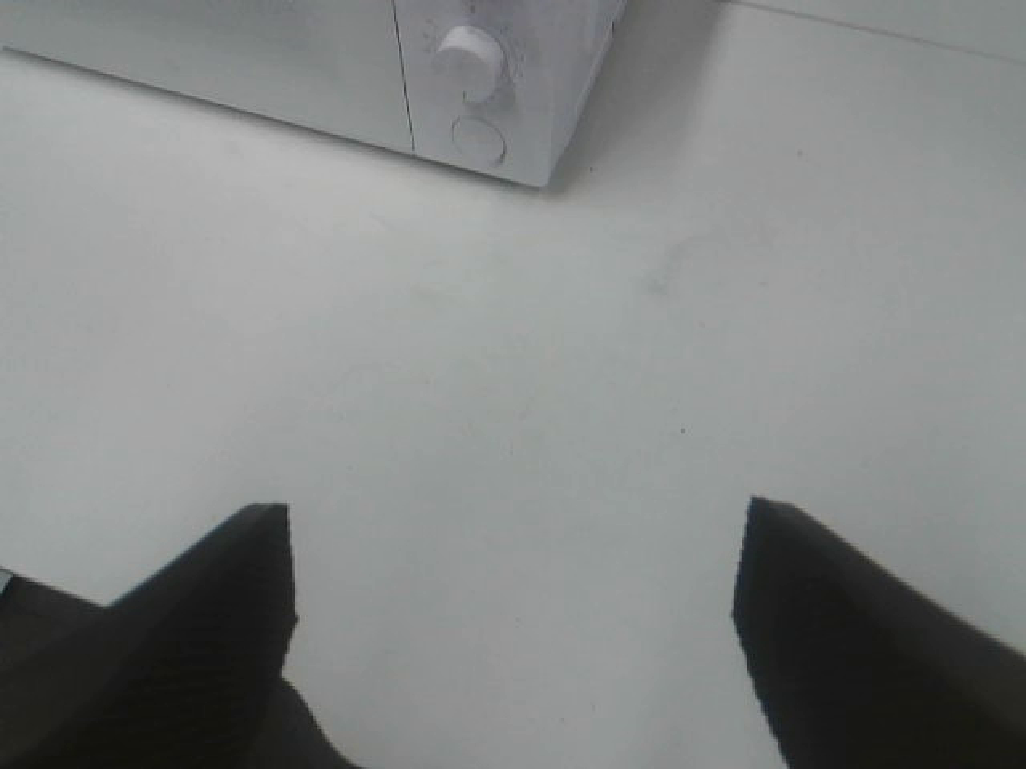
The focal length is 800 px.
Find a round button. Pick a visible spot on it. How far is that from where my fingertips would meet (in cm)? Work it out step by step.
Where the fingertips would meet: pixel (514, 560), depth ≈ 12.0 cm
Round button: pixel (472, 56), depth ≈ 42.6 cm
Ahead = object depth − fingertip depth = 42.6 − 12.0 = 30.6 cm
Right of the fingertips ≈ -2.2 cm
Down from the fingertips ≈ -18.8 cm
Total distance = √(ahead² + right² + down²) = √(30.6² + (-2.2)² + (-18.8)²) = 36.0 cm
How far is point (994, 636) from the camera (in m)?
0.398
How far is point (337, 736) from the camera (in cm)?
37.5
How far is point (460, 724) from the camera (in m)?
0.376
